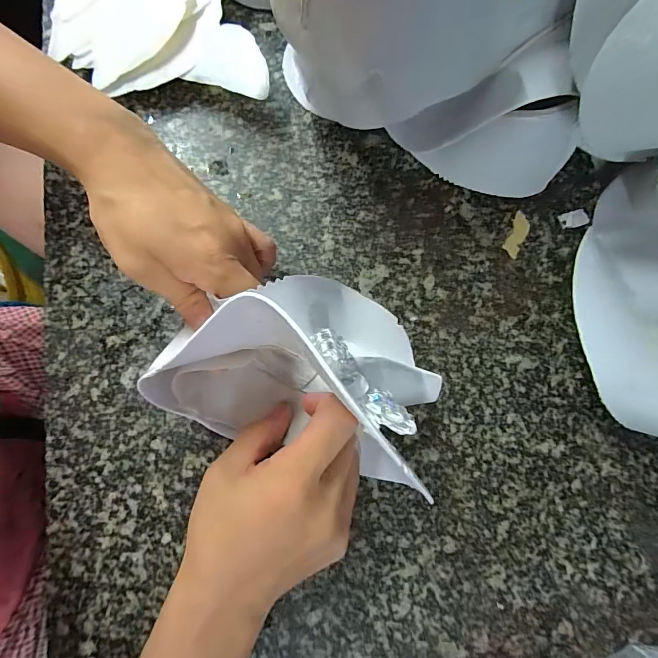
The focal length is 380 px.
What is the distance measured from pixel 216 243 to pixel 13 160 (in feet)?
1.649

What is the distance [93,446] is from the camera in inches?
9.03

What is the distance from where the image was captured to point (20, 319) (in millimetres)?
399

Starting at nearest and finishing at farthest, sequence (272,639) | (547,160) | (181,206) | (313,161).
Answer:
(181,206)
(272,639)
(547,160)
(313,161)

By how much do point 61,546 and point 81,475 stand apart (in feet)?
0.125

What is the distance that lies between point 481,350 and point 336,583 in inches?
6.33

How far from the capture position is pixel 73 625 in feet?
0.687

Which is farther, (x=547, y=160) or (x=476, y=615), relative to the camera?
(x=547, y=160)

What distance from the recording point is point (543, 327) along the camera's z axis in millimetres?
246

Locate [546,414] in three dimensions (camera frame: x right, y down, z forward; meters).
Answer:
(0.133, 0.052, 0.235)

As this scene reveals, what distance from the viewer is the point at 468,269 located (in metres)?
0.254

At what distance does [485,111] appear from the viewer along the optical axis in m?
0.218

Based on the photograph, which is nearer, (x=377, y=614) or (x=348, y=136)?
(x=377, y=614)

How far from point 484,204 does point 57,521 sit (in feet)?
1.081

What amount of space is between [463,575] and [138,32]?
0.456 meters

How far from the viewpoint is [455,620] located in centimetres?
21.1

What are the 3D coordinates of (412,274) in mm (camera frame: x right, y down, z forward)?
(55, -36, 253)

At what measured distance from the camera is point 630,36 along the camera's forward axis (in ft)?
0.456

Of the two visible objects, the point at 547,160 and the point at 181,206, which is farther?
the point at 547,160

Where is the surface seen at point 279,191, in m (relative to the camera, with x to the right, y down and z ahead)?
(-0.034, -0.095, 0.266)

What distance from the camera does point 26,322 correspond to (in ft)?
1.310

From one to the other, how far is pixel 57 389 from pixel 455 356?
0.247 m

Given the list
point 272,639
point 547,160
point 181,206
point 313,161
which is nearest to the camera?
point 181,206
